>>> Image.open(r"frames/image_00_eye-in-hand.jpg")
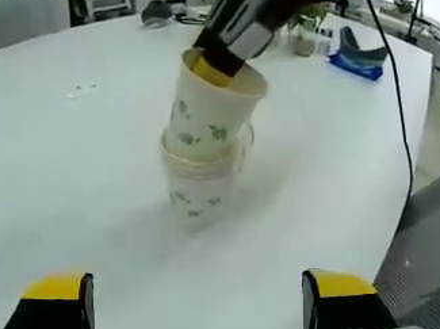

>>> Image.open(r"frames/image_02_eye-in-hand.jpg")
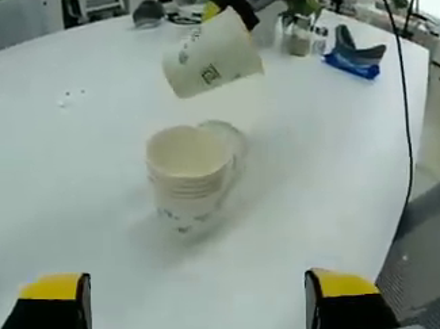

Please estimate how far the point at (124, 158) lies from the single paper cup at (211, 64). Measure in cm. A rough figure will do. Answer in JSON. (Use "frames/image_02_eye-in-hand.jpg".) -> {"result_cm": 20}
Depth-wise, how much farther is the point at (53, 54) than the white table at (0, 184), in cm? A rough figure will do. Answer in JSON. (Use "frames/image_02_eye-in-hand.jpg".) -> {"result_cm": 38}
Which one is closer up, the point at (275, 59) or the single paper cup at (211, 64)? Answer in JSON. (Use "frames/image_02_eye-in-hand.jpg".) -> {"result": "single paper cup at (211, 64)"}
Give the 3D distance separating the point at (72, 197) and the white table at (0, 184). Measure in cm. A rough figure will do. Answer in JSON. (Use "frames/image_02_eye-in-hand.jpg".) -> {"result_cm": 12}
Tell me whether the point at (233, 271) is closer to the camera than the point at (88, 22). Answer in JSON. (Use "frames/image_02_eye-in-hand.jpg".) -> {"result": true}
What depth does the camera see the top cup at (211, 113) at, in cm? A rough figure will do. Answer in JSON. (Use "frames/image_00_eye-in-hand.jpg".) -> {"result_cm": 22}
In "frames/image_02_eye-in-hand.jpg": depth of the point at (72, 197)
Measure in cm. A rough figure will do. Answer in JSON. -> {"result_cm": 33}
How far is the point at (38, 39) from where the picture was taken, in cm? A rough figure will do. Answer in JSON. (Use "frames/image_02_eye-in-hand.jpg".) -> {"result_cm": 81}
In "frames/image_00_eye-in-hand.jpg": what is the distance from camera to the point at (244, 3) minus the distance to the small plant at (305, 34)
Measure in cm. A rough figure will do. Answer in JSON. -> {"result_cm": -60}
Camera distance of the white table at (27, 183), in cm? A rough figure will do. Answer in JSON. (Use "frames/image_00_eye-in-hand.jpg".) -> {"result_cm": 32}
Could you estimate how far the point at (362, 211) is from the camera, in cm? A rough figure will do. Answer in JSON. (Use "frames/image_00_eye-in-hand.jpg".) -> {"result_cm": 35}
